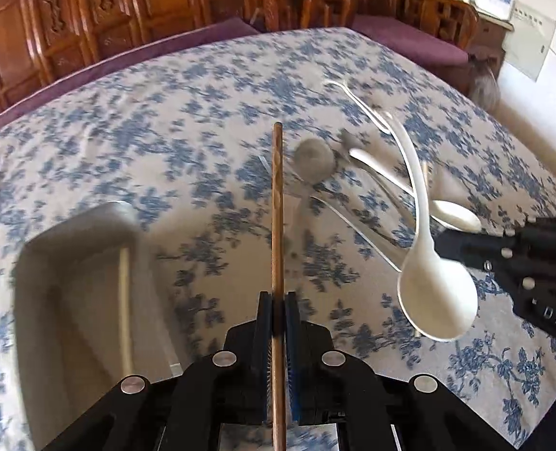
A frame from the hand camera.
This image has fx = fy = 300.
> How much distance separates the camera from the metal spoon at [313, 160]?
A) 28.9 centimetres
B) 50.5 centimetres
A
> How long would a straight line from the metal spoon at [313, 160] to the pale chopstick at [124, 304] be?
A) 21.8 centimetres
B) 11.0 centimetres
A
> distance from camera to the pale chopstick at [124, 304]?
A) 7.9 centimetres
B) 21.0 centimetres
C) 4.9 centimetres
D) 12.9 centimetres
B
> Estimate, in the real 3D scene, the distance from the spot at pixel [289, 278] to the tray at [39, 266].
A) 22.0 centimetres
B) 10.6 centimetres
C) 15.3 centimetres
A
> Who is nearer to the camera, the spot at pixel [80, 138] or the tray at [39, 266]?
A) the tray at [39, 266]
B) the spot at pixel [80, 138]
A
